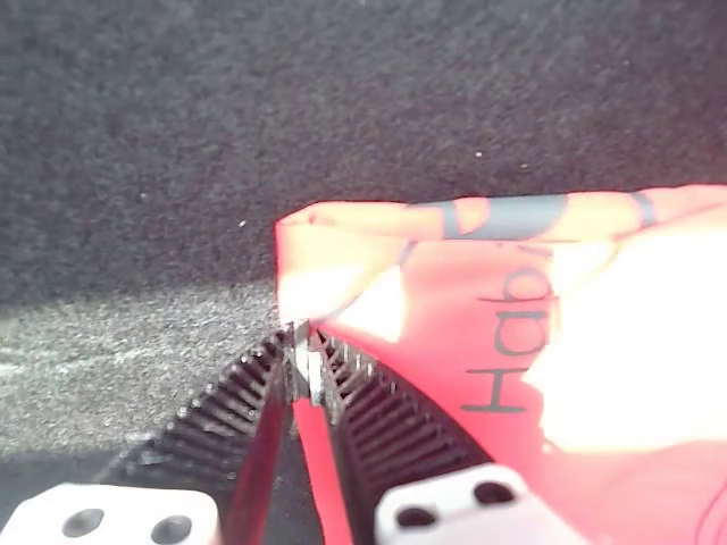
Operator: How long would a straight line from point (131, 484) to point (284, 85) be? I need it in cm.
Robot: Approximately 8.7 centimetres.
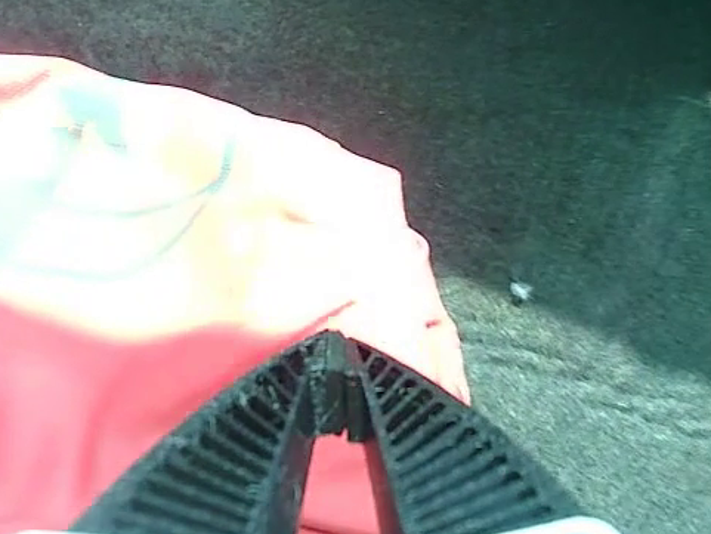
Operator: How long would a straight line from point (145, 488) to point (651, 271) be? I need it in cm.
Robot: Approximately 21.9 centimetres.
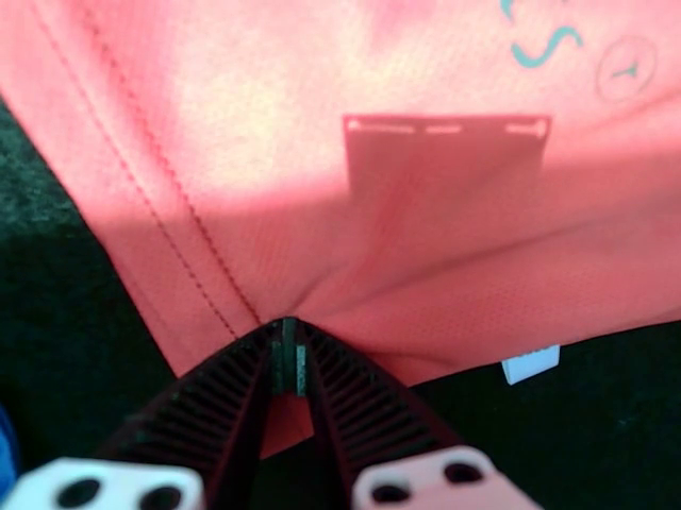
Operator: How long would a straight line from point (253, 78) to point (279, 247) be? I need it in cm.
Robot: Approximately 3.7 centimetres.
